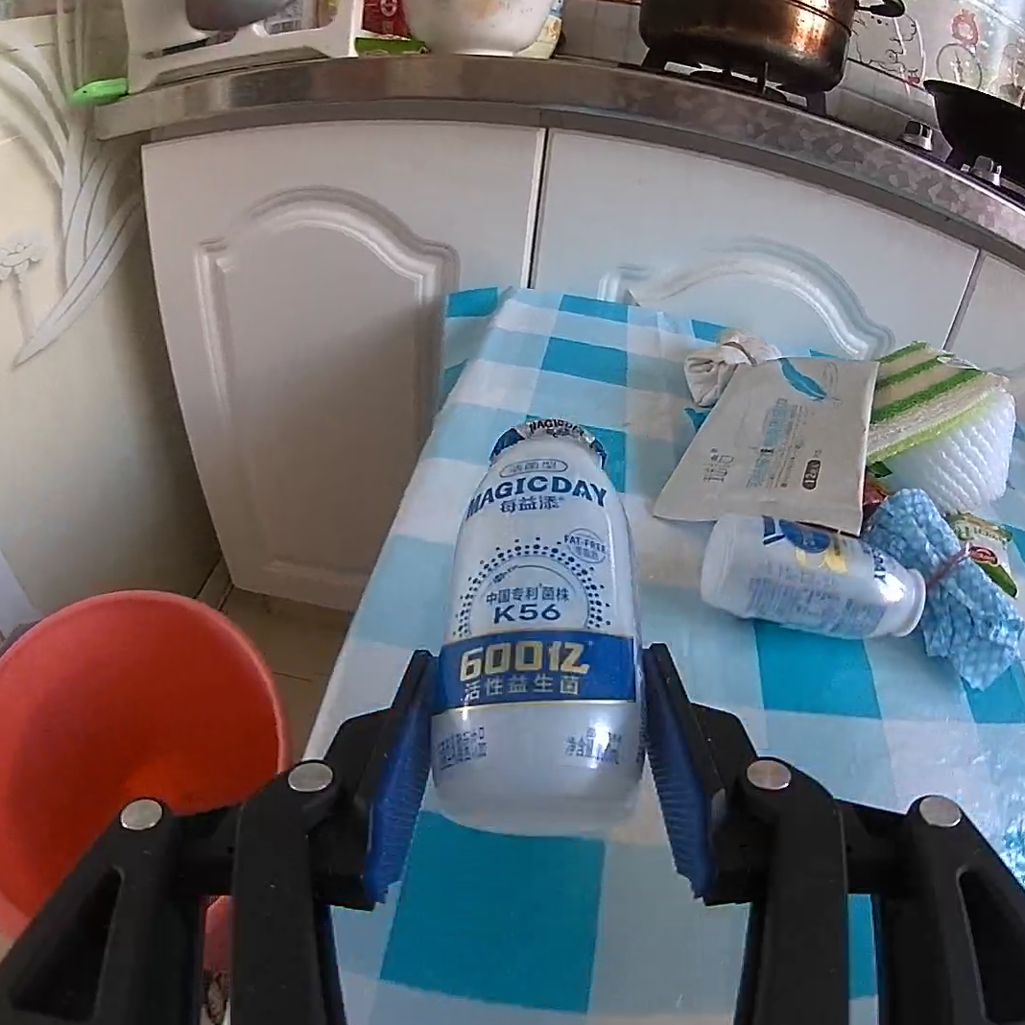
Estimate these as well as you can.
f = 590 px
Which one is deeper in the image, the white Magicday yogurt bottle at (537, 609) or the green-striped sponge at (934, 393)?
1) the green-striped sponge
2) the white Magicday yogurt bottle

1

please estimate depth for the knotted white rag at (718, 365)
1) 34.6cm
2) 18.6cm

1

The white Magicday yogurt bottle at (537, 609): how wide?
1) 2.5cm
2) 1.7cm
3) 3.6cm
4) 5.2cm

3

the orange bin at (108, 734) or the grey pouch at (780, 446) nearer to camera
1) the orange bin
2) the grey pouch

2

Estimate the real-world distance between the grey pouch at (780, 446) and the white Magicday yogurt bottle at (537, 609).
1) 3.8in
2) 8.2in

2

